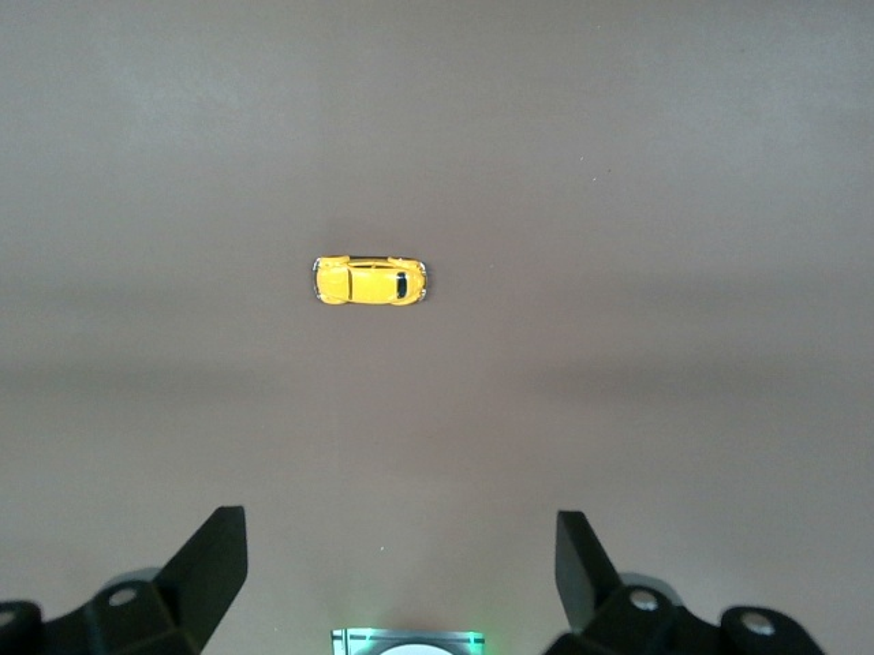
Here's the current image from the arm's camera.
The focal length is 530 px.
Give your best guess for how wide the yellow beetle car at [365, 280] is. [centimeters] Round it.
5cm
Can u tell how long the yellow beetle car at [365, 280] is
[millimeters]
108mm
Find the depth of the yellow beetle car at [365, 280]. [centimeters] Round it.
50cm
